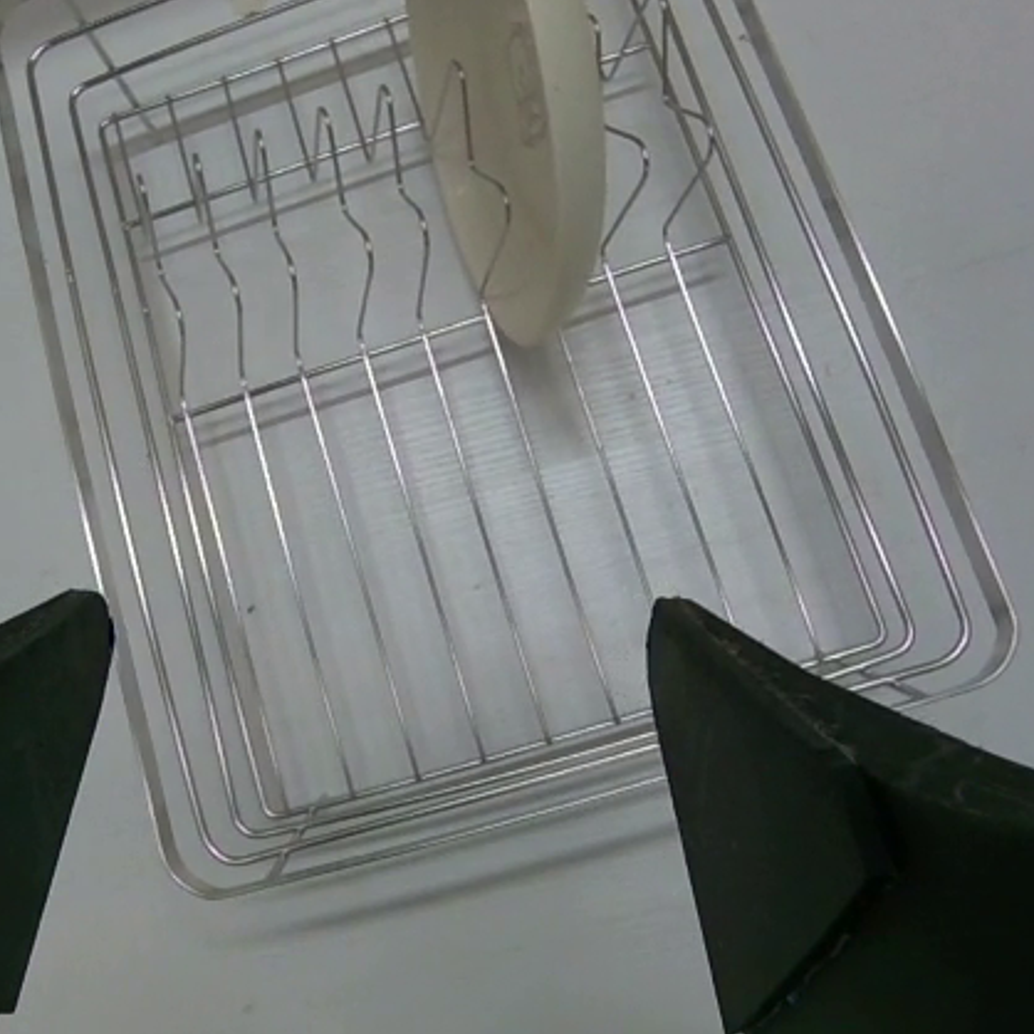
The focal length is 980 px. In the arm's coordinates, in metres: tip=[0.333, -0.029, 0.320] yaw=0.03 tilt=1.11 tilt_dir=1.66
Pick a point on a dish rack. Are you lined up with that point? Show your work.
Dish rack: pixel (389, 535)
Going straight down, the gripper lands at: (486, 689)
Error right in the image ≈ -0.045 m
Error up in the image ≈ 0.072 m
Image right, in the arm's axes = (cos(yaw), sin(yaw)) = (cos(0.03), sin(0.03)) = (1.000, 0.030)
Image up, in the arm's axes = (-sin(yaw), cos(yaw)) = (-0.030, 1.000)
Move = error right * image right + error up * image up = -0.045 * (1.000, 0.030) + 0.072 * (-0.030, 1.000) = (-0.047, 0.071) m
New position = tip + move = (0.333, -0.029) + (-0.047, 0.071) = (0.286, 0.042) m
Length of the move = sqrt((-0.047)^2 + 0.071^2) = 0.085 m
Lined up (within 0.02 m)? 0.085 >= 0.02, so no
